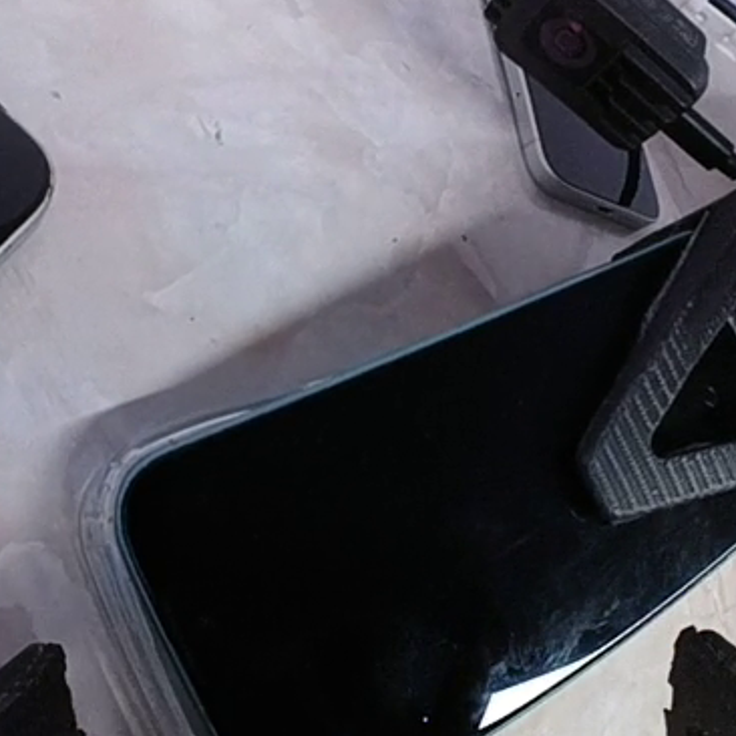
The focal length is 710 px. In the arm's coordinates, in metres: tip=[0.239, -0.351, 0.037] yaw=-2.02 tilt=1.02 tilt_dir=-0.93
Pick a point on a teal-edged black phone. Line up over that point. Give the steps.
Teal-edged black phone: at (421, 535)
Spot straight below the gripper: (324, 681)
Gap right in the picture ≈ 0.014 m
Gap up in the picture ≈ 0.024 m
Picture right, in the arm's axes = (cos(yaw), sin(yaw)) = (cos(-2.02), sin(-2.02)) = (-0.434, -0.901)
Picture up, in the arm's axes = (-sin(yaw), cos(yaw)) = (0.901, -0.434)
Move = gap right · picture right + gap up · picture up = 0.014 · (-0.434, -0.901) + 0.024 · (0.901, -0.434) = (0.016, -0.023) m
New position = tip + move = (0.239, -0.351) + (0.016, -0.023) = (0.255, -0.374) m
Length of the move = √(0.016² + (-0.023)²) = 0.028 m
Lined up to begin with (within 0.02 m)? 0.028 ≥ 0.02, so no
